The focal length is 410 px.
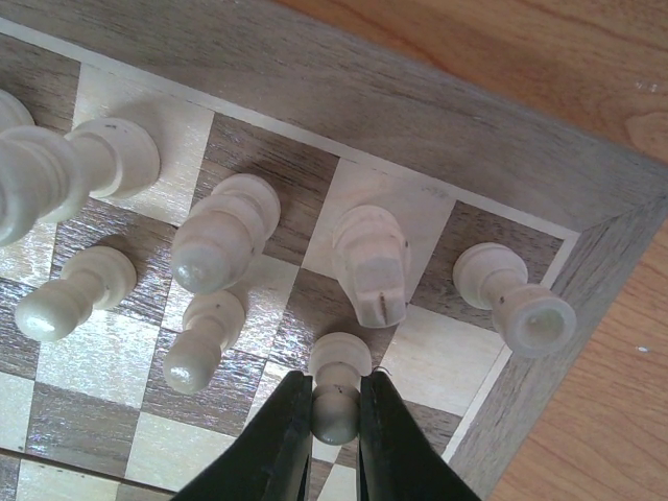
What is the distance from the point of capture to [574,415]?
0.507ft

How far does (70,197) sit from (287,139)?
4.7 cm

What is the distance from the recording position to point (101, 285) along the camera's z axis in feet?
0.311

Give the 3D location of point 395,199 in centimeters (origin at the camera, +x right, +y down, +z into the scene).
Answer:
(1.5, -1.2, 10.1)

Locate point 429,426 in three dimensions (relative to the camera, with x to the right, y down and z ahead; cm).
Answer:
(2.9, 5.4, 12.4)

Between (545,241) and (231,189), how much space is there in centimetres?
7.9

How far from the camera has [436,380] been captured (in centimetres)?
11.8

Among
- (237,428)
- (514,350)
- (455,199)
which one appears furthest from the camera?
(237,428)

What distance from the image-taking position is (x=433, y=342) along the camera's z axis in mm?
114

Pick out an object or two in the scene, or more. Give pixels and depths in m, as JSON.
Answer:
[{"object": "white pawn", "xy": [338, 365], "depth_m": 0.096}, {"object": "rook", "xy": [517, 303], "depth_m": 0.078}, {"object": "knight", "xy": [373, 261], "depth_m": 0.068}, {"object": "bishop", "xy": [221, 235], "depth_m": 0.064}]

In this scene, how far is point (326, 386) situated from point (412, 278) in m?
0.037

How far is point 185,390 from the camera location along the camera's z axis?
0.087 metres

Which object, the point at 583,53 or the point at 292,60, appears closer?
the point at 292,60

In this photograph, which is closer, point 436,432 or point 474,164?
point 474,164

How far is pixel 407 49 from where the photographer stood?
0.112 meters

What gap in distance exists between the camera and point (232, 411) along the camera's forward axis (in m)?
0.121

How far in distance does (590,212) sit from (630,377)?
0.281ft

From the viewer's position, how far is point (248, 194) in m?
0.089
